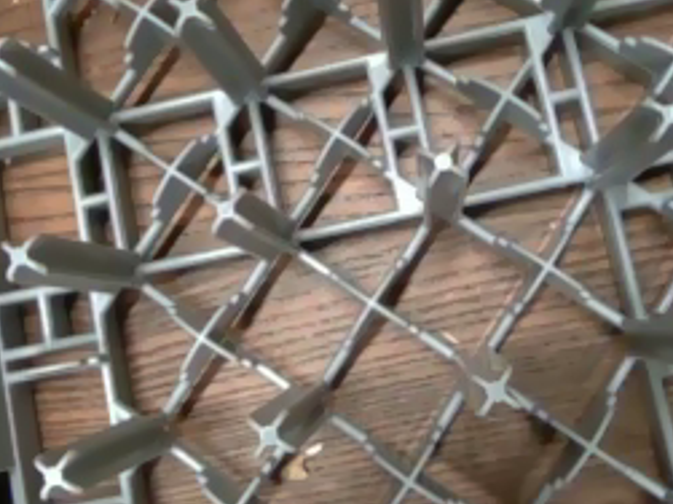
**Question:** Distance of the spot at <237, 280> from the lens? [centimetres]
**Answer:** About 29.3 cm from the camera.

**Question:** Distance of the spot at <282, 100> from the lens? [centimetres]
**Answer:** About 29.4 cm from the camera.

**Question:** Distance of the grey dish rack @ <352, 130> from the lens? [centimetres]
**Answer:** About 28.4 cm from the camera.

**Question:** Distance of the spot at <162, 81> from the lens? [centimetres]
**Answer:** About 30.4 cm from the camera.

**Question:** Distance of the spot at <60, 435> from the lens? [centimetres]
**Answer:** About 29.7 cm from the camera.

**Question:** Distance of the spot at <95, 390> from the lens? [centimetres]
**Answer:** About 29.7 cm from the camera.

